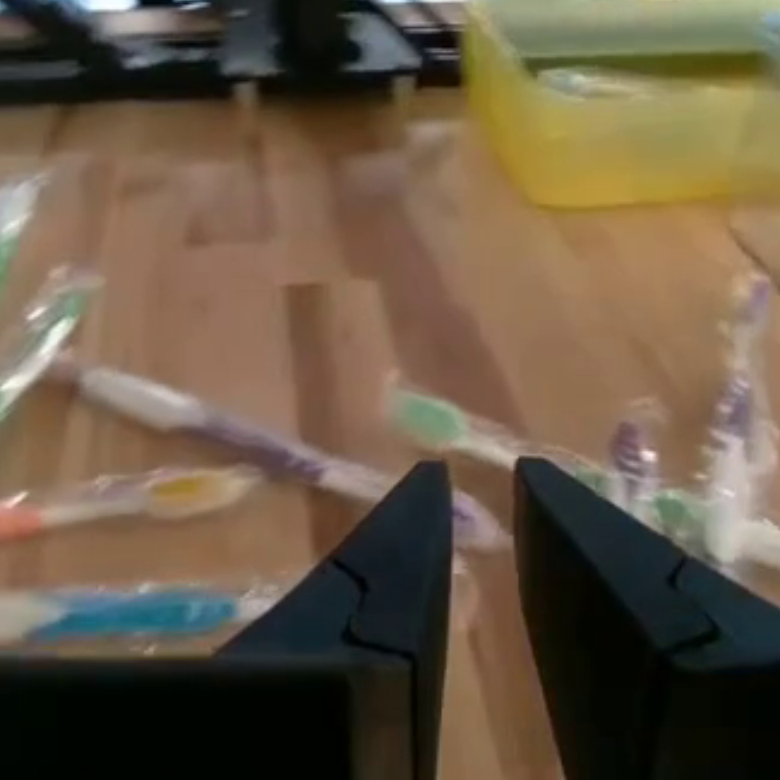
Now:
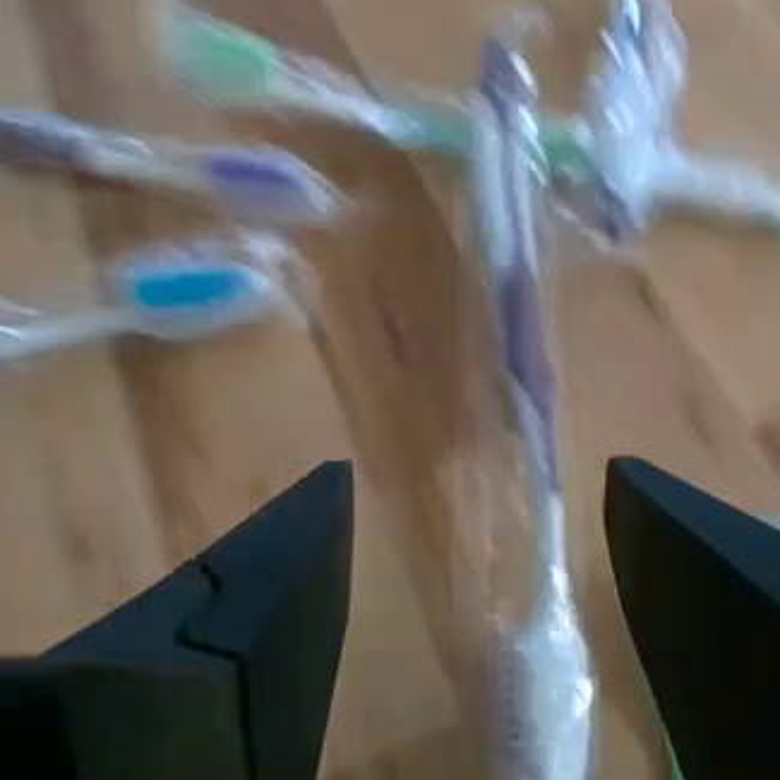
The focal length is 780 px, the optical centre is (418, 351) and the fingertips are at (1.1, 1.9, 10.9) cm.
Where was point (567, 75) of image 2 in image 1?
[681, 455]
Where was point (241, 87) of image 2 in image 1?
[436, 440]
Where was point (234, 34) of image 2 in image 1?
[438, 404]
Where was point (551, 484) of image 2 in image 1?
out of view
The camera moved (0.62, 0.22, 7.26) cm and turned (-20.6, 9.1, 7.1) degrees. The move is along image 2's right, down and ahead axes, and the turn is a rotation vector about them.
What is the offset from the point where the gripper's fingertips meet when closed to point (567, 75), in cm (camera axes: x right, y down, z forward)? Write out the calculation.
Match in image 1: (681, 455)
Lens distortion: small
Corrected for the turn = (681, 455) rotated by (20.6, -9.1, -7.1) degrees = (546, 147)
Parallax in y = 147 - 75 = 72 px
Pixels from centre = 147 - 351 = -204 px
Depth = (focal length * move down - pixels from centre * move ahead) / parallax = (780 * 0.22 - (-204) * 7.26) / 72 = (171.6 - (-1481.04)) / 72 = 1652.64 / 72 = 23.0 cm
Right of the camera = (x - centre x) * depth / focal length = (567 - 418) * 23.0 / 780 = 4.4 cm
Down from the camera = (y - centre y) * depth / focal length = (75 - 351) * 23.0 / 780 = -8.1 cm
Offset = (right, down, depth) - fingertips = (4.4, -8.1, 23.0) - (1.1, 1.9, 10.9) = (3.3, -10.0, 12.1) cm
Is that point where the fingertips would close? no
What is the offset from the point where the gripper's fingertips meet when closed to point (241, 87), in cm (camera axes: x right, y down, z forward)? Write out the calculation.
Match in image 1: (436, 440)
Lens distortion: small
Corrected for the turn = (436, 440) rotated by (20.6, -9.1, -7.1) degrees = (303, 160)
Parallax in y = 160 - 87 = 73 px
Pixels from centre = 160 - 351 = -191 px
Depth = (focal length * move down - pixels from centre * move ahead) / parallax = (780 * 0.22 - (-191) * 7.26) / 73 = (171.6 - (-1386.66)) / 73 = 1558.26 / 73 = 21.3 cm
Right of the camera = (x - centre x) * depth / focal length = (241 - 418) * 21.3 / 780 = -4.8 cm
Down from the camera = (y - centre y) * depth / focal length = (87 - 351) * 21.3 / 780 = -7.2 cm
Offset = (right, down, depth) - fingertips = (-4.8, -7.2, 21.3) - (1.1, 1.9, 10.9) = (-5.9, -9.1, 10.4) cm
Is that point where the fingertips would close? no
